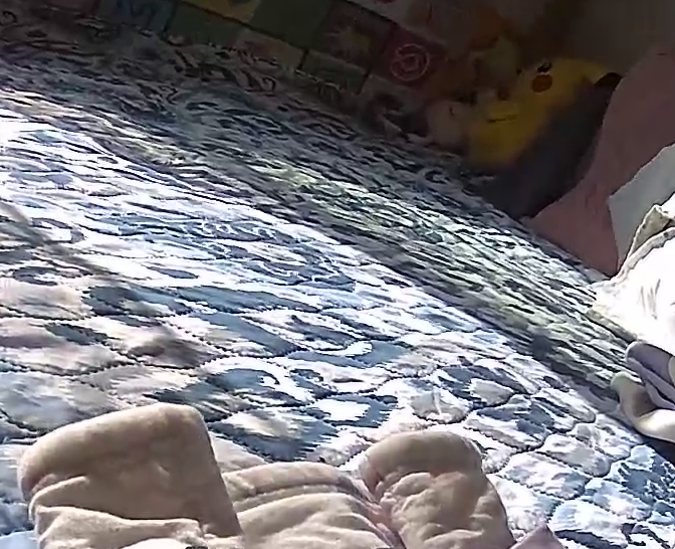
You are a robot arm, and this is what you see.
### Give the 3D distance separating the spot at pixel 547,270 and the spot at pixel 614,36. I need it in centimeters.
97.0 centimeters

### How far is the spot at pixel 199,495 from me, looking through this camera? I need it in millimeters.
219 millimeters

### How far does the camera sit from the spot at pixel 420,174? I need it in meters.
1.493 meters

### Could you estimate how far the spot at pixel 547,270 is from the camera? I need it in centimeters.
113.9 centimeters

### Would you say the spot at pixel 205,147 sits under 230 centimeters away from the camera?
Yes

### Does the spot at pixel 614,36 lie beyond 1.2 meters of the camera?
Yes

